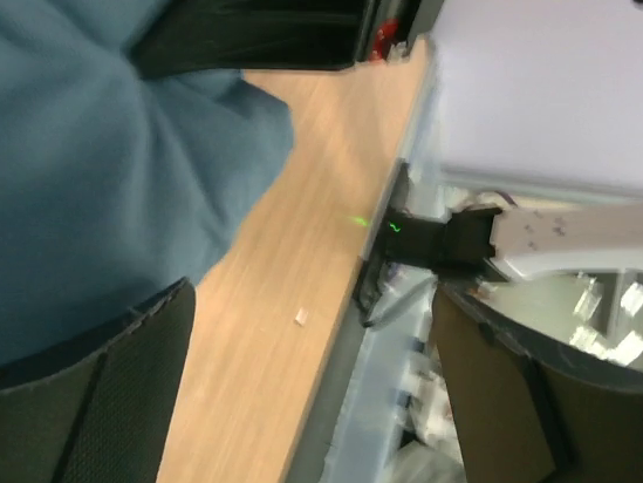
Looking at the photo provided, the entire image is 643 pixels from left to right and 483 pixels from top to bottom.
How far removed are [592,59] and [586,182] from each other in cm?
25.0

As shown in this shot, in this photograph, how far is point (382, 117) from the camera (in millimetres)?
490

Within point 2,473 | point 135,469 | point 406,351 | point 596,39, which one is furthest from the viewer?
point 406,351

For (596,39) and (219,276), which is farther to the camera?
(596,39)

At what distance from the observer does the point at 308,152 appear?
1.094 feet

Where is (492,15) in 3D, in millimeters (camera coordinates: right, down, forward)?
(229, -301, 600)

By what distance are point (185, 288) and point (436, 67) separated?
64.7cm

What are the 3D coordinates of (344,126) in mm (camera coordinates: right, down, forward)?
(20, -99, 391)

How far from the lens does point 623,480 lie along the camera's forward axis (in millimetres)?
61

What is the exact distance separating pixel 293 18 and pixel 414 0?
4.0cm

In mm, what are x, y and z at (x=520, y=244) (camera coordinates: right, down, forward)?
(193, 3, 442)

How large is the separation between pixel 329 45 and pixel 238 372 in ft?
0.698

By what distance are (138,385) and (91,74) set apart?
88 mm

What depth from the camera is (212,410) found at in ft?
0.911

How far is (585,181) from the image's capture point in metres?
0.783

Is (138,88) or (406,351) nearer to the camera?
(138,88)

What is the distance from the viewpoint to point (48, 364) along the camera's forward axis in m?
0.081

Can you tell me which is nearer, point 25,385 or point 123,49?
point 25,385

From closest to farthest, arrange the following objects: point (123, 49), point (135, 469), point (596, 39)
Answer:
point (135, 469) → point (123, 49) → point (596, 39)

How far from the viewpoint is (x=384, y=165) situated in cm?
53.0

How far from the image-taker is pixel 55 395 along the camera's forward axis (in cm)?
7.0

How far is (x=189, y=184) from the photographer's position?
165mm

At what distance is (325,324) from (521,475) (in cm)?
35.9
